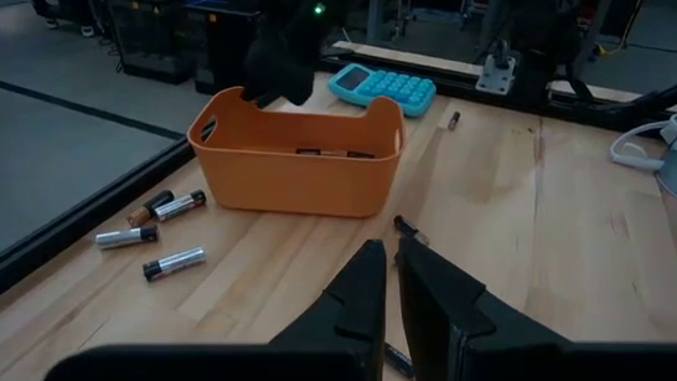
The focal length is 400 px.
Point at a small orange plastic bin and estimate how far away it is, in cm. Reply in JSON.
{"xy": [263, 178], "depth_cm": 37.4}
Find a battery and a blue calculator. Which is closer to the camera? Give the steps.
Battery: pixel (166, 266), depth ≈ 33.1 cm
Blue calculator: pixel (360, 85), depth ≈ 62.8 cm
Depths: 33.1 < 62.8
Closer: battery
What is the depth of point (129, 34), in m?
2.626
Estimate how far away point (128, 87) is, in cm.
264.0
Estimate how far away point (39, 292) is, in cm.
31.7
